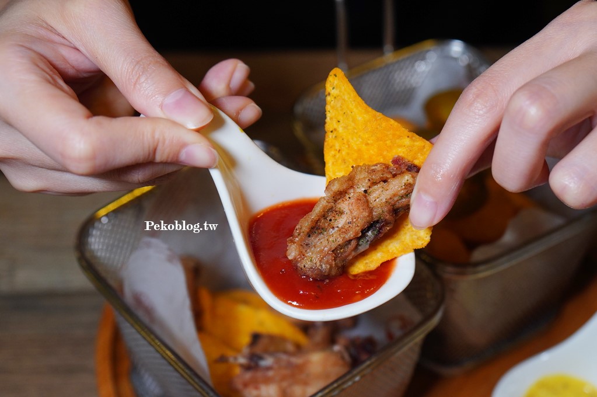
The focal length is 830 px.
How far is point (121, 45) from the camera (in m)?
0.258
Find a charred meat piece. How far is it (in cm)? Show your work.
Position in the image: (352, 216)
Edge pixels: (295, 267), (411, 163)
Apparent span = sqrt((411 - 295)**2 + (267 - 163)**2) = 156 px
Real span ~ 4.9 cm
Depth = focal length * real span / apparent span = 830 * 4.9 / 156 = 26.1 cm
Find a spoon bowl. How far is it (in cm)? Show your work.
Position in the image: (269, 190)
Edge pixels: (203, 131), (364, 312)
Apparent span = sqrt((364 - 203)**2 + (312 - 131)**2) = 242 px
Real span ~ 8.0 cm
Depth = focal length * real span / apparent span = 830 * 8.0 / 242 = 27.4 cm
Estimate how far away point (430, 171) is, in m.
0.250
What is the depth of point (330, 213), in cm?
26.4
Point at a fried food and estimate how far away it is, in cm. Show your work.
Position in the image: (370, 149)
Edge pixels: (338, 68), (397, 256)
Apparent span = sqrt((397 - 338)**2 + (256 - 68)**2) = 197 px
Real span ~ 6.6 cm
Depth = focal length * real span / apparent span = 830 * 6.6 / 197 = 27.8 cm
